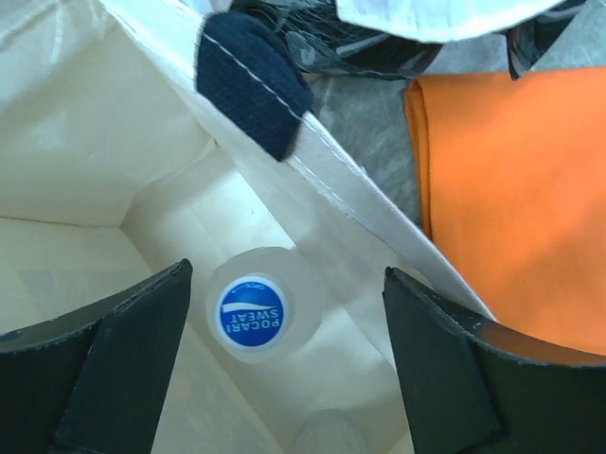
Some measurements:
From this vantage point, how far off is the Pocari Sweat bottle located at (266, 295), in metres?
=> The Pocari Sweat bottle located at (266, 295) has a depth from the camera of 0.151 m.
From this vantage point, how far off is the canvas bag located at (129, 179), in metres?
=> The canvas bag located at (129, 179) has a depth from the camera of 0.278 m.
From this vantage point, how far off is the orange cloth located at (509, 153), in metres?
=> The orange cloth located at (509, 153) has a depth from the camera of 0.325 m.
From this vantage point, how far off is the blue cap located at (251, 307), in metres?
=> The blue cap located at (251, 307) has a depth from the camera of 0.150 m.
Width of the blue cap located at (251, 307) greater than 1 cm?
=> Yes
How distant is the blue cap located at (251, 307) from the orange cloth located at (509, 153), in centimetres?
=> The Euclidean distance from the orange cloth located at (509, 153) to the blue cap located at (251, 307) measures 28.7 cm.
